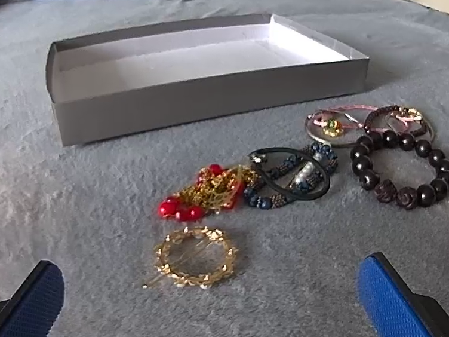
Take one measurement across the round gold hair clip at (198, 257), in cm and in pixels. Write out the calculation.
Physical span ≈ 3.9 cm
Edges: (155, 257), (234, 257)
Span in pixels = 234 - 155 = 79 px
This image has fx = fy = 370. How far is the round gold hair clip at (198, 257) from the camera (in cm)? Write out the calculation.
Distance = focal length * physical span / span in pixels = 370 * 3.9 / 79 = 18.3 cm
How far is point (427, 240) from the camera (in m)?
0.180
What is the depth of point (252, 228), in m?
0.196
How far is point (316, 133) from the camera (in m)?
0.280
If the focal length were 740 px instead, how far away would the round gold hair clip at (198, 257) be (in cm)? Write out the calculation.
Distance = focal length * physical span / span in pixels = 740 * 3.9 / 79 = 36.5 cm
